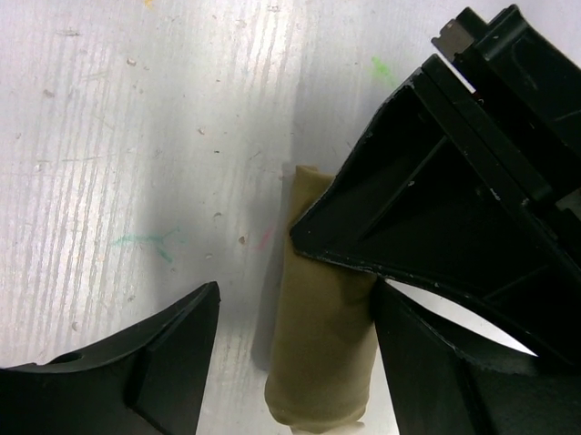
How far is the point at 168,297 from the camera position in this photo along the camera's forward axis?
0.506ft

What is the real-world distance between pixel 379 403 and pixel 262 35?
19.3 cm

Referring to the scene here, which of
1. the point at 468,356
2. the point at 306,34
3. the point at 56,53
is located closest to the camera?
the point at 468,356

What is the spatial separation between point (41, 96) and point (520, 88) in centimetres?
15.4

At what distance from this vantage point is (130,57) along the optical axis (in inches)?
5.55

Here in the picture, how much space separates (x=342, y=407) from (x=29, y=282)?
13.3 cm

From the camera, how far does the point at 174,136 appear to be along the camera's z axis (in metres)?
0.148

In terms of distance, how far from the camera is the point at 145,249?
0.491 feet

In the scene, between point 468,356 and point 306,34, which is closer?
point 468,356

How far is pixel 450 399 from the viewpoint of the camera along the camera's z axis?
73 millimetres

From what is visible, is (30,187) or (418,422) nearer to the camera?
(418,422)

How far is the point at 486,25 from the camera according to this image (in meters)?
0.080

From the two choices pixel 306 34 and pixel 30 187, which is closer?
pixel 30 187

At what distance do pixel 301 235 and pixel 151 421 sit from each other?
0.084 m

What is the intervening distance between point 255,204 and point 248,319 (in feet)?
0.176

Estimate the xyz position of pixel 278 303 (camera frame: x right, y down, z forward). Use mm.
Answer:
(-6, 41, 168)

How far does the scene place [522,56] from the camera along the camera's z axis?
0.077 metres

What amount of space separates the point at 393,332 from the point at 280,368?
0.054m

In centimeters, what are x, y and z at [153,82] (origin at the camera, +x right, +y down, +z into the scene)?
(-5.5, -5.4, 14.4)

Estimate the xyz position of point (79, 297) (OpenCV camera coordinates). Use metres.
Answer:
(-0.085, 0.032, 0.144)

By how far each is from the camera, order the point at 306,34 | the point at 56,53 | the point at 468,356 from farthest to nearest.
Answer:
the point at 306,34, the point at 56,53, the point at 468,356

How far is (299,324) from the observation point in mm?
144

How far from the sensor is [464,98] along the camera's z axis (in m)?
0.087
